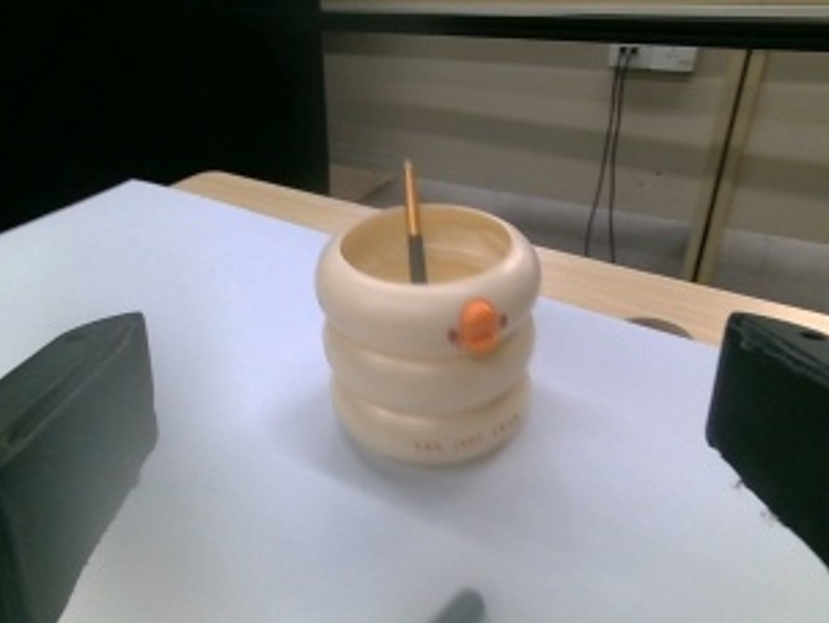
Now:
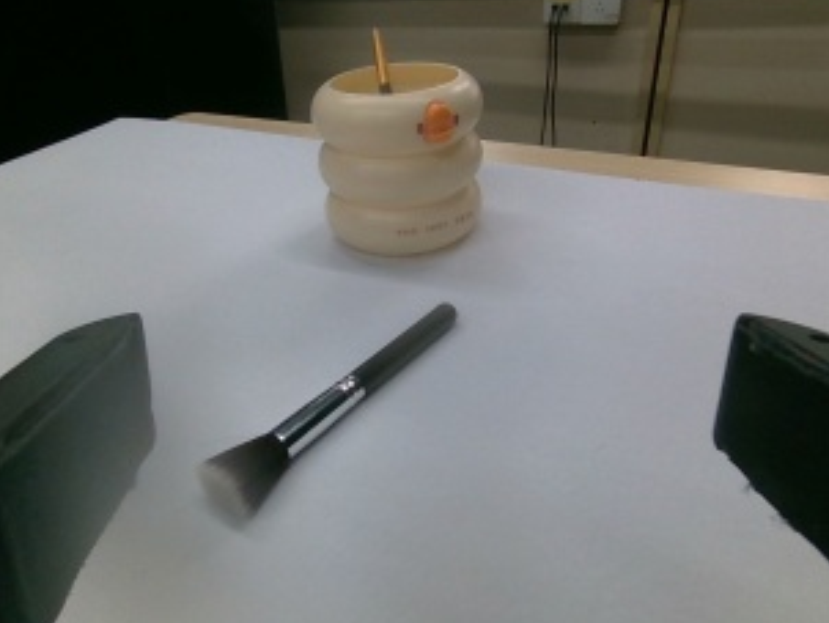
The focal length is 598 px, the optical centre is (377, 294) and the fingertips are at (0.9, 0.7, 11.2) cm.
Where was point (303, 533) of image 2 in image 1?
out of view
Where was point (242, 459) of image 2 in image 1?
out of view
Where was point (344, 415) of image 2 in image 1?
out of view
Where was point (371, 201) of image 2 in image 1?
[386, 401]
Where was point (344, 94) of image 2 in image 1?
[356, 272]
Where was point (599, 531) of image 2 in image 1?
out of view
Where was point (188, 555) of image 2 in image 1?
out of view
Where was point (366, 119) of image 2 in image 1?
[382, 311]
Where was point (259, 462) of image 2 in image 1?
out of view
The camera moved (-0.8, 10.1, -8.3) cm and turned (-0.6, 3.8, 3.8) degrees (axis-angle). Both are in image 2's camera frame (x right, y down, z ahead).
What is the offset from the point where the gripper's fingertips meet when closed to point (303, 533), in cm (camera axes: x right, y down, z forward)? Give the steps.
Same point in image 1: out of view, so can't triangulate
Depth by eye ~ 21.1 cm
Right of the camera = (x - centre x) * depth / focal length = (303 - 377) * 21.1 / 598 = -2.6 cm
Down from the camera = (y - centre y) * depth / focal length = (533 - 294) * 21.1 / 598 = 8.4 cm
Offset = (right, down, depth) - fingertips = (-2.6, 8.4, 21.1) - (0.9, 0.7, 11.2) = (-3.5, 7.7, 9.9) cm
If I closed now, would that point be between the fingertips? no
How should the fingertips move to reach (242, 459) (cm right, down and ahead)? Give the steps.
Same point in image 1: out of view, so can't triangulate
Depth by eye ~ 22.4 cm
Right of the camera = (x - centre x) * depth / focal length = (242 - 377) * 22.4 / 598 = -5.1 cm
Down from the camera = (y - centre y) * depth / focal length = (459 - 294) * 22.4 / 598 = 6.2 cm
Offset = (right, down, depth) - fingertips = (-5.1, 6.2, 22.4) - (0.9, 0.7, 11.2) = (-6.0, 5.5, 11.2) cm
If I closed now, would that point be between the fingertips? no
